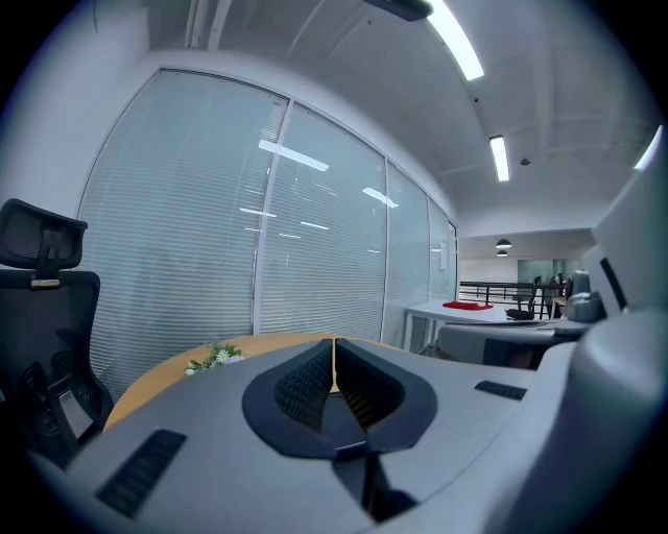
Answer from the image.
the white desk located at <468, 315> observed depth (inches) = 44.0
